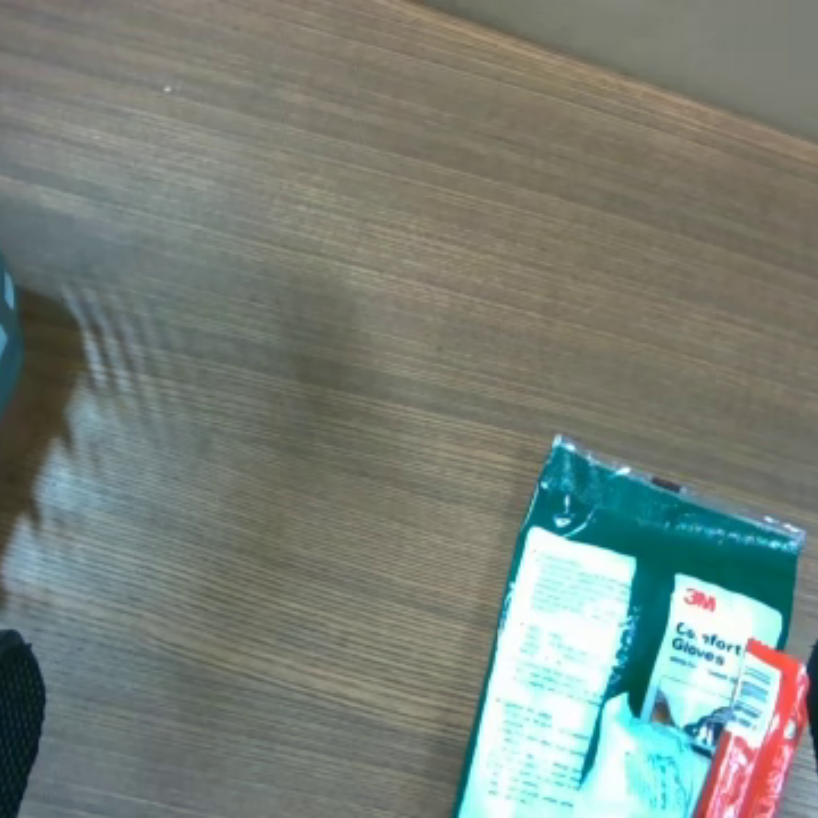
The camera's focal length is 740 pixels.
Tell me: right or left, which direction moves the gripper away from the green packet near (x=648, y=580)?
left
If the white barcode label near (x=755, y=696) marks the destination, how far should the green packet near (x=648, y=580) travel left/right, up/down and forward/back as the camera sees it? Report lengths in cm. Round it.
right: 5cm, down: 5cm, back: 1cm
Is the red packet near (x=755, y=746) too far for the gripper's fingertips, given they can travel 70cm at most?
no
